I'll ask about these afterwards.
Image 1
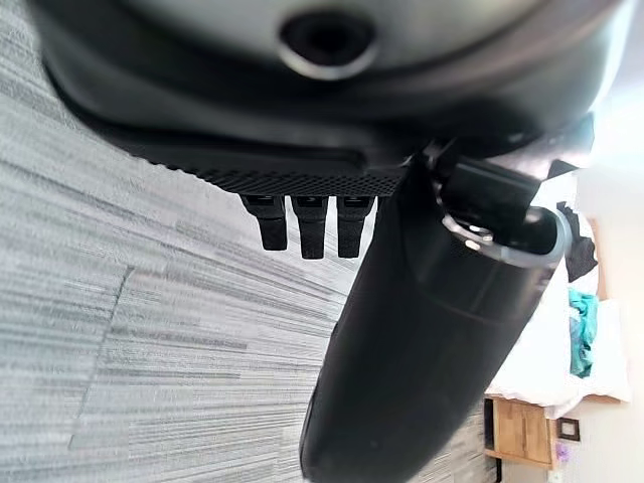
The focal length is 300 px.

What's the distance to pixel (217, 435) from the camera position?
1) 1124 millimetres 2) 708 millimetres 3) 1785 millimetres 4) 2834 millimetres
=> 2
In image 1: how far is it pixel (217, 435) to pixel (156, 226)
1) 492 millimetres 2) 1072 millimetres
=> 1
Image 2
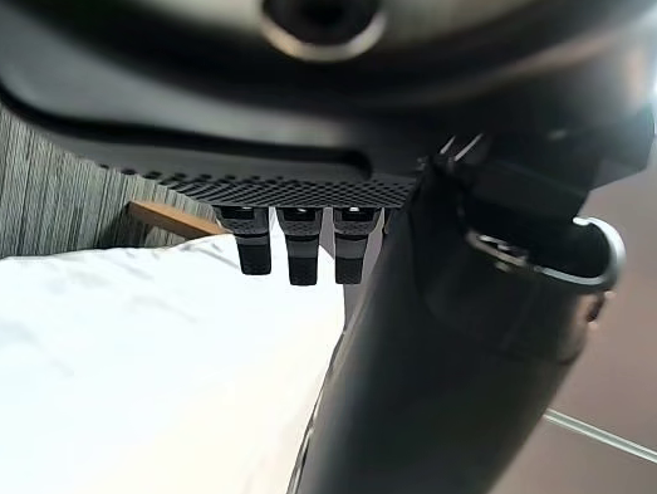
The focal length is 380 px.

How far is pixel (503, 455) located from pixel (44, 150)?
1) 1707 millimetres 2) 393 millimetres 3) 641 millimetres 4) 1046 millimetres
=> 4
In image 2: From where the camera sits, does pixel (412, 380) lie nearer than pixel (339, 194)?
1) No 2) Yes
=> 2
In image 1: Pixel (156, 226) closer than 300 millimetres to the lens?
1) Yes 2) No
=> 2
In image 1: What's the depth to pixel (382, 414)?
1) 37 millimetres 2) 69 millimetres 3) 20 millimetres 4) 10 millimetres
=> 2
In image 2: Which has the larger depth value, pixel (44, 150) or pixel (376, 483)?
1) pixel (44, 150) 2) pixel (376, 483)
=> 1
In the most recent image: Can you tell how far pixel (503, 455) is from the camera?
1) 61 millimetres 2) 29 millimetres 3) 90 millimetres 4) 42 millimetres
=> 1
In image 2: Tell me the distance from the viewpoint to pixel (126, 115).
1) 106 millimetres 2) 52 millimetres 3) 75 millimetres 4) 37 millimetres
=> 2
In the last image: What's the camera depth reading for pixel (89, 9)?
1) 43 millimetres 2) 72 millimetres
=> 1
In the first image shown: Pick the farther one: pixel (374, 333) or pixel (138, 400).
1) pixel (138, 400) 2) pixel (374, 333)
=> 1
